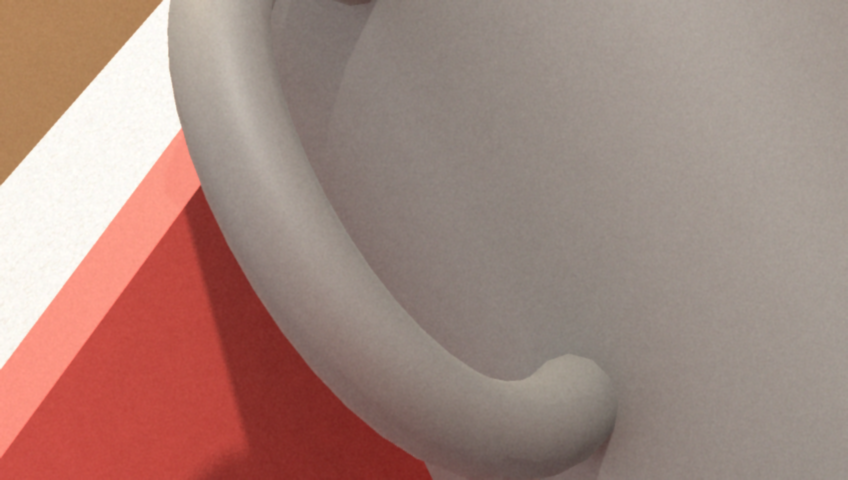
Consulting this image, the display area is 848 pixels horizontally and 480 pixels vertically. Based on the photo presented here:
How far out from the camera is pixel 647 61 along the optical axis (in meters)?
0.237

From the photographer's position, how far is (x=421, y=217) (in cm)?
24.7

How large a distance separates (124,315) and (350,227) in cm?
4.4

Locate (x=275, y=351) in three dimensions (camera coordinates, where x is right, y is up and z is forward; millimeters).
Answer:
(-19, -14, 307)

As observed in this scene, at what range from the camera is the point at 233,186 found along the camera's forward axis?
0.213 meters

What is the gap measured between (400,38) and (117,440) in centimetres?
7.3

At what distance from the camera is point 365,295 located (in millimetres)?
213

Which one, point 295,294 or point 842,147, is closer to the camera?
point 295,294

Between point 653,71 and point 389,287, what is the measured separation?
0.039m

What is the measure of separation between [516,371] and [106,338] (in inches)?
2.58

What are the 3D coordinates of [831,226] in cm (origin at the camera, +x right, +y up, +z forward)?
(4.0, 0.1, 23.4)

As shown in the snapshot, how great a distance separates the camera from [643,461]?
236mm

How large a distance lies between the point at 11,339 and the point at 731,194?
332 millimetres

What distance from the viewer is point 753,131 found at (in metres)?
0.236

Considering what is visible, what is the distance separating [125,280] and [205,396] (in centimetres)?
1.9

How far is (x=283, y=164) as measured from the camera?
21.3cm

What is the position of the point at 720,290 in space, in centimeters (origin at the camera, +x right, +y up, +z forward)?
(2.9, -0.5, 23.3)

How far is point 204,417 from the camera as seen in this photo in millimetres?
299

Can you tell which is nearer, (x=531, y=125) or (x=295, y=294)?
(x=295, y=294)

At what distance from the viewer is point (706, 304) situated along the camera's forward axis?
23.4cm
